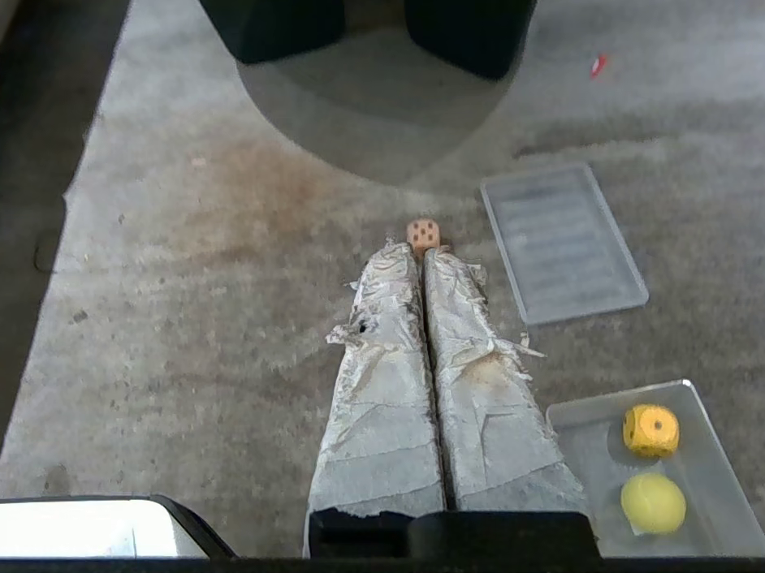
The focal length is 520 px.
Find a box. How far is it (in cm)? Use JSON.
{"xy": [720, 480], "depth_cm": 57.7}
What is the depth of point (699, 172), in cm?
85.8
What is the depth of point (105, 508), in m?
0.435
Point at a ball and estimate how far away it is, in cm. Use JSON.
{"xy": [653, 503], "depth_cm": 57.0}
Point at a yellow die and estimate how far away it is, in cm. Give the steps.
Location: (651, 430)
Edge pixels: (651, 404), (651, 458)
Apparent span = 458 - 404 = 54 px
Actual span ≈ 6.8 cm
Depth = focal length · actual span / apparent span = 520 · 6.8 / 54 = 65.5 cm
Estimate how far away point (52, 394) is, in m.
0.773
